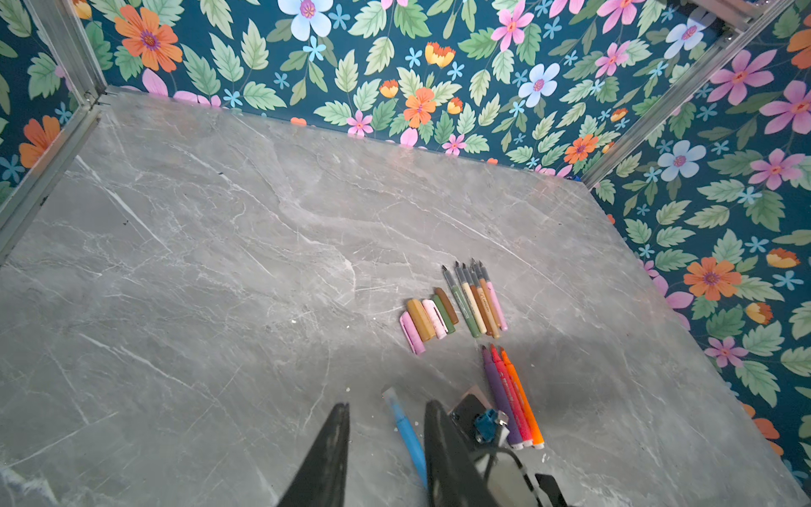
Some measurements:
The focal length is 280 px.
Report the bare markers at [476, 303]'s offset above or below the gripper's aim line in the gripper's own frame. Down 18 centimeters.
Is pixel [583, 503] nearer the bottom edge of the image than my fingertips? Yes.
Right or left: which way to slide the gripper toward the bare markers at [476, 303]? Right.
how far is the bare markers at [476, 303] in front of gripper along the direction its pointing 31 centimeters.
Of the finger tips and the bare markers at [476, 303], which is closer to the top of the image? The bare markers at [476, 303].
